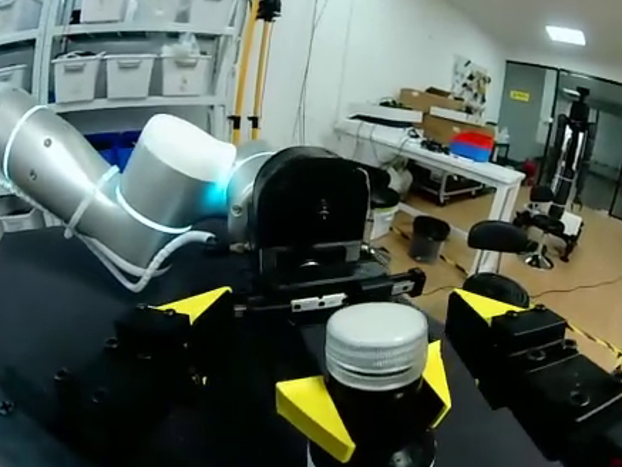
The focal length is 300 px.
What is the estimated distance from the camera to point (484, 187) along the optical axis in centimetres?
343.6

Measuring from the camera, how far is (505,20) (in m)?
2.771

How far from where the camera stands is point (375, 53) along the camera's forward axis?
2523 millimetres

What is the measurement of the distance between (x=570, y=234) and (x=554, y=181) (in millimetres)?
529

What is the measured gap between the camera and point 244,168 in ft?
0.952

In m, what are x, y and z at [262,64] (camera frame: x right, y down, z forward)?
(-0.343, -1.082, 1.720)

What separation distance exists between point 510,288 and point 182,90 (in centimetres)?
190.6

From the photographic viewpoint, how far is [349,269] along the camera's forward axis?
7.39 inches

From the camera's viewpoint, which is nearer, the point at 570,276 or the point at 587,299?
the point at 587,299

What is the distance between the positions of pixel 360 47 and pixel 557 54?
13.484 feet

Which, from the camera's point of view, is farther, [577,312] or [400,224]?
[400,224]

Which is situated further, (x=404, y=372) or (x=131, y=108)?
(x=131, y=108)

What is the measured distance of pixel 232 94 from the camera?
1629mm

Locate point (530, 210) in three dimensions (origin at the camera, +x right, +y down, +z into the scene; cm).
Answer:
(197.8, -15.0, 219.4)

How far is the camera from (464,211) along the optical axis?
289.5 cm

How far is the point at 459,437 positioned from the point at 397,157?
9.703 ft

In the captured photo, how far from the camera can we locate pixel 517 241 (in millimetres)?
1101

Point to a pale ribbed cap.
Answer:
(377, 348)

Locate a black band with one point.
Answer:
(380,429)
